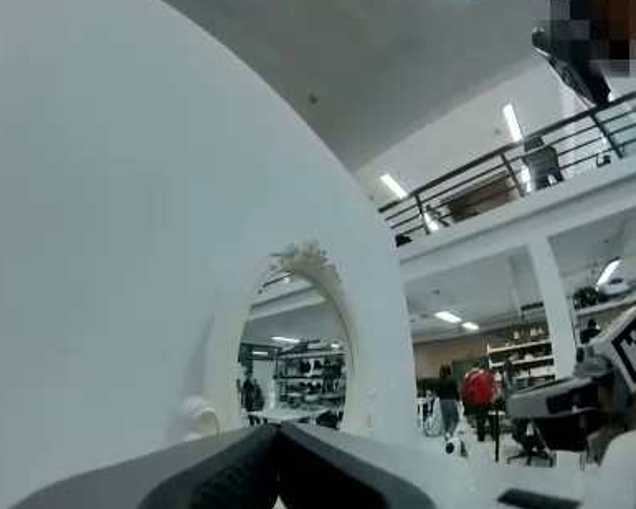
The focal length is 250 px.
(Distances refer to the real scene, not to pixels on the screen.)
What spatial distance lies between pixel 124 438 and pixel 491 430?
582.3 centimetres

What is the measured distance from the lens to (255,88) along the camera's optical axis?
1039mm

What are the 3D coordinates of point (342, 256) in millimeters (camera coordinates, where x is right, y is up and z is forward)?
(92, -8, 933)

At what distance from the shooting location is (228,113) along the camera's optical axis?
80.4 cm

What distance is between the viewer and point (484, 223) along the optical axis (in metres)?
2.882

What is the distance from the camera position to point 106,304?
333 millimetres

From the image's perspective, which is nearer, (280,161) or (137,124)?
(137,124)

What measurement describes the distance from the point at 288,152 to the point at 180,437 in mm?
985

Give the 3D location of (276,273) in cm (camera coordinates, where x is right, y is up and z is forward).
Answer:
(-10.1, -4.6, 60.8)

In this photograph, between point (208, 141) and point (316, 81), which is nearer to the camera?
point (208, 141)

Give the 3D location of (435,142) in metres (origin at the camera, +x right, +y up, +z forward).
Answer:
(2.266, 2.177, 4.664)

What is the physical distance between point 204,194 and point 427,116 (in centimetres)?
482.5

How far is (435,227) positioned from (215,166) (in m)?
3.656

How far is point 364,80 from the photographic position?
12.811 feet

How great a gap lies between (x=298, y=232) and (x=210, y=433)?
24.28 inches

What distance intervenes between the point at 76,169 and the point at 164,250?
0.265 metres

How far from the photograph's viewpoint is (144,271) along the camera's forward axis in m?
0.407

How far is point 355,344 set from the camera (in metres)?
0.784

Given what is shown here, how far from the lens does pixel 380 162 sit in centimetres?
516.7

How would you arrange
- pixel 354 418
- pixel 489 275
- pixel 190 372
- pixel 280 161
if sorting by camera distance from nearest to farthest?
pixel 190 372, pixel 354 418, pixel 280 161, pixel 489 275

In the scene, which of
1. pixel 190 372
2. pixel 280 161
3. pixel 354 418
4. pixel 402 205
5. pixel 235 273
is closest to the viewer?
pixel 190 372

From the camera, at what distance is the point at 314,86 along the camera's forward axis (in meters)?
4.087

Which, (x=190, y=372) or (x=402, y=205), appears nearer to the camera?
(x=190, y=372)
